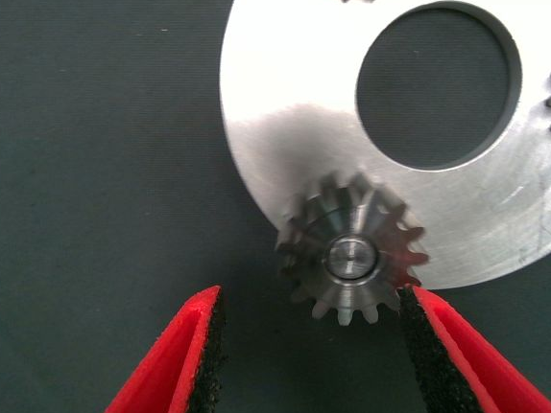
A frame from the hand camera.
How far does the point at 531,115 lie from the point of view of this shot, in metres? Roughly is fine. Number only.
0.11
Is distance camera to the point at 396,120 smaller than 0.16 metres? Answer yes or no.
yes
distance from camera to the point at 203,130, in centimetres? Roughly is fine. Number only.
13
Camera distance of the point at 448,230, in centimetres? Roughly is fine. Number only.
13
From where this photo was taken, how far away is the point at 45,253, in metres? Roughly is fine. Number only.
0.15
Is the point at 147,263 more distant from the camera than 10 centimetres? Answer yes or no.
yes
